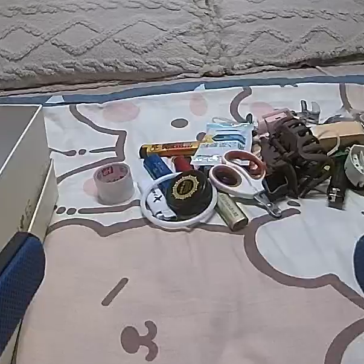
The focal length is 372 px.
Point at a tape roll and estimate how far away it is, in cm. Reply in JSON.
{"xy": [114, 183], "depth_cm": 39.7}
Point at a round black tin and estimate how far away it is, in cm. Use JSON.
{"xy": [188, 192], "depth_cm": 37.9}
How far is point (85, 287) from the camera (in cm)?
29.4
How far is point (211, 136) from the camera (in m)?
0.47
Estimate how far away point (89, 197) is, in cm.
41.7
